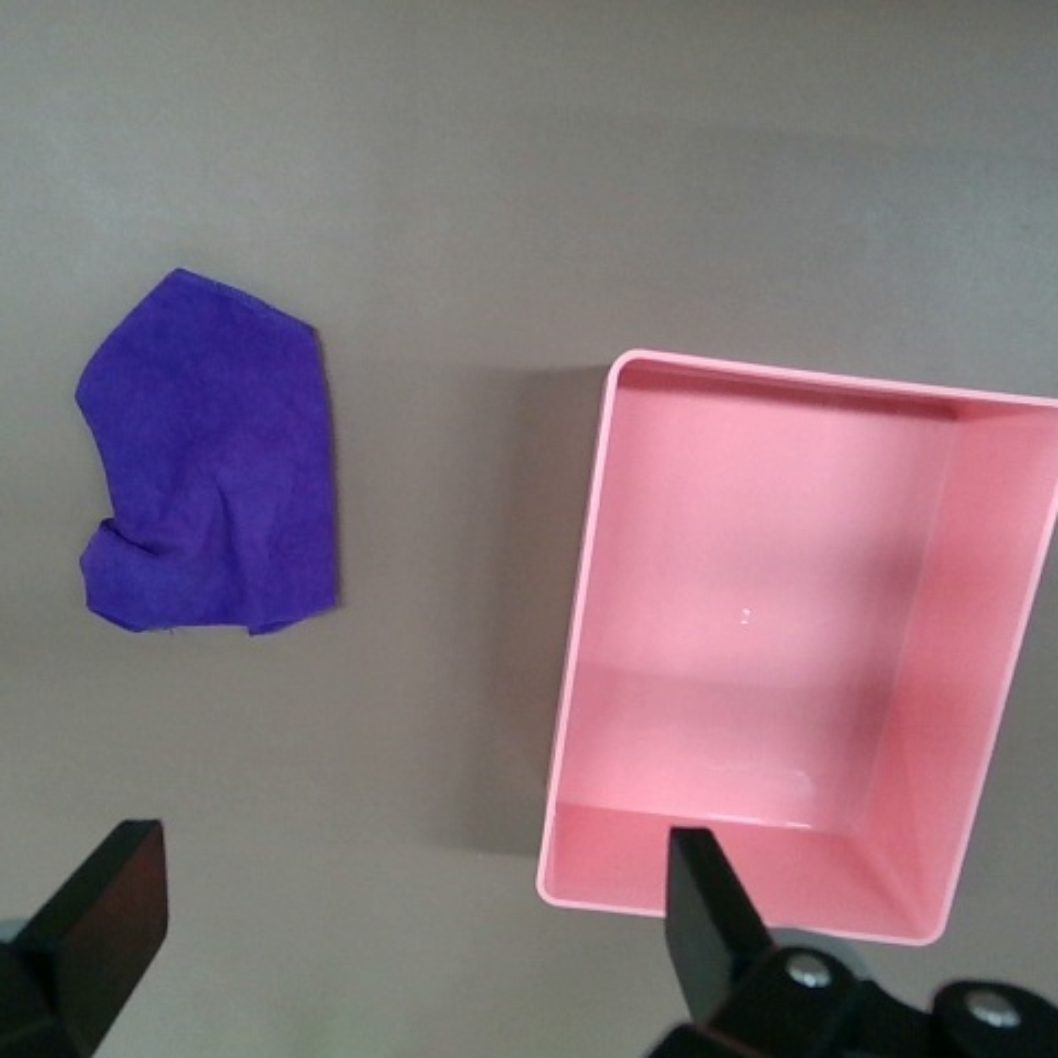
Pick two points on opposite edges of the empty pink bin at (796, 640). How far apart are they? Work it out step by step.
Physical span ≈ 25.1 cm
Edges: (574, 619), (1011, 682)
Span in pixels = √((1011 - 574)² + (682 - 619)²) = 442 px
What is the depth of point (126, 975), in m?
0.134
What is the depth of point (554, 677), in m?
0.575
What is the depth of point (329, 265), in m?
0.519
